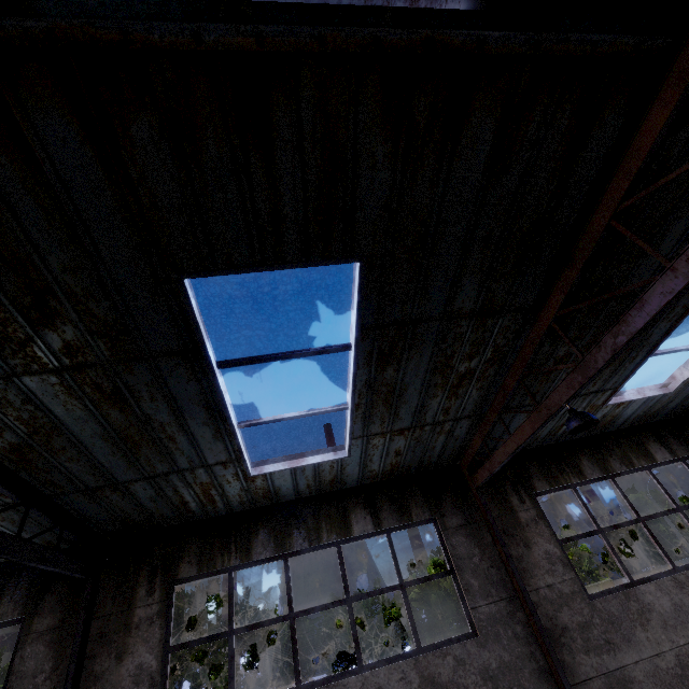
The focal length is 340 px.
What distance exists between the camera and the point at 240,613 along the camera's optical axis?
22.0m

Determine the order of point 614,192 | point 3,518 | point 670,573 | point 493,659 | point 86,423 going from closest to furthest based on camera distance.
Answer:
point 614,192
point 86,423
point 3,518
point 493,659
point 670,573

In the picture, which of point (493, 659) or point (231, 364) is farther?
point (493, 659)

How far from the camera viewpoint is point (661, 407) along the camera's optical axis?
8.95 m

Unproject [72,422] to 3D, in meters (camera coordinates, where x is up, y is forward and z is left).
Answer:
(-1.04, 4.59, 3.62)

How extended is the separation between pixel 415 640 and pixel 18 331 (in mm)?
7782

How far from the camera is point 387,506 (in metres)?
7.76

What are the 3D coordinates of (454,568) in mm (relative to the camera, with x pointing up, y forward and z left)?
(-4614, 7082, -2268)

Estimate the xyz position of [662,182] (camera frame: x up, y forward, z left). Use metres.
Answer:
(1.61, 3.42, -3.16)

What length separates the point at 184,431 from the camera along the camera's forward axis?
17.2ft

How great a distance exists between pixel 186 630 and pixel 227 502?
19122mm

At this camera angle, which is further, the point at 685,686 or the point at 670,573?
the point at 670,573

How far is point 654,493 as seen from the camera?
121 ft

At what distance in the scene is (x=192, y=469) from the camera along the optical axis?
6016mm

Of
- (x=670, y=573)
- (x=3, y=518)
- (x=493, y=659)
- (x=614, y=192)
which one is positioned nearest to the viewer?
(x=614, y=192)

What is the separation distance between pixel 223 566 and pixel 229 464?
7.94 feet

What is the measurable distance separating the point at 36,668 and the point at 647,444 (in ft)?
45.6

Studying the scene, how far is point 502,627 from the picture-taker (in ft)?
21.3

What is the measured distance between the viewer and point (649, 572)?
29266 mm

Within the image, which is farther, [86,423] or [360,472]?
[360,472]

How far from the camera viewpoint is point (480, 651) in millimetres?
6238

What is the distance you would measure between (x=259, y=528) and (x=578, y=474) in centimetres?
767

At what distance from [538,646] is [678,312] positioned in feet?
21.4
